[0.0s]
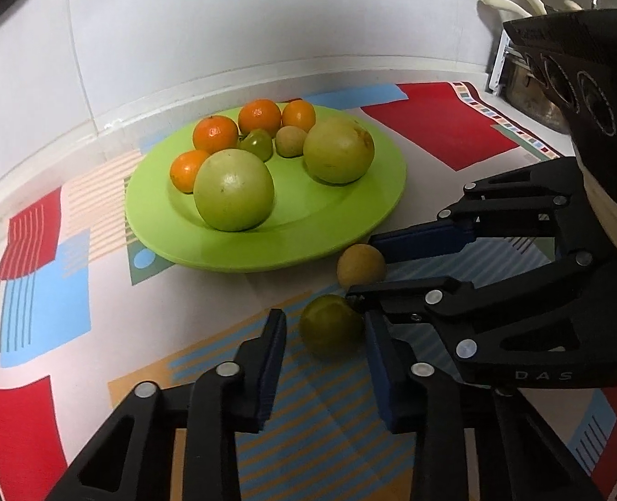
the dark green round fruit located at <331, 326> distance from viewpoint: 5 inches.
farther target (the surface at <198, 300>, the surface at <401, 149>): The surface at <401, 149>.
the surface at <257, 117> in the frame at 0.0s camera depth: 9 inches.
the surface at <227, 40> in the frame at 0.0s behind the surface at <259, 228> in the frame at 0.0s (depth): 2 inches.
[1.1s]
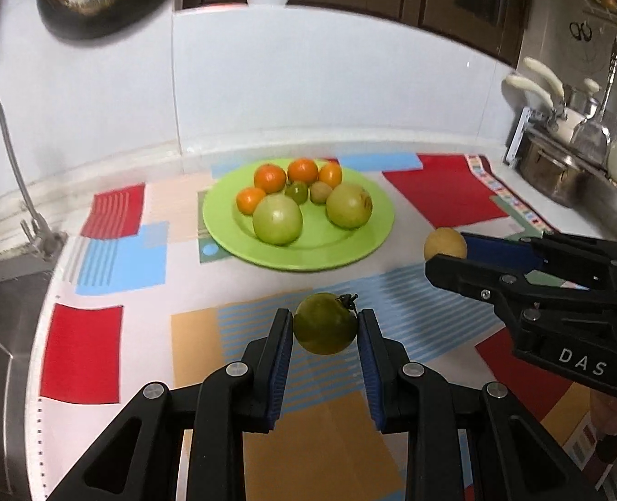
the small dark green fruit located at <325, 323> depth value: 4 inches.
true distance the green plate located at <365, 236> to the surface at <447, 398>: 9 inches.
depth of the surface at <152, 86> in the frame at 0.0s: 9 inches.
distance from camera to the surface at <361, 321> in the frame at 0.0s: 5 inches.
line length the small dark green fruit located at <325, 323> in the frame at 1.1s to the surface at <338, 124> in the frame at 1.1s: 15 inches.
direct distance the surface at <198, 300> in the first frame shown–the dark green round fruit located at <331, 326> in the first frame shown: 3 inches.
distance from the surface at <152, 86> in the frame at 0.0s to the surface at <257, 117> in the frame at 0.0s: 5 inches.
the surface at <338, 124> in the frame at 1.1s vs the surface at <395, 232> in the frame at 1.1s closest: The surface at <395, 232> in the frame at 1.1s.
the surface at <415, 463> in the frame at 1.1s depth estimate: 2 inches.
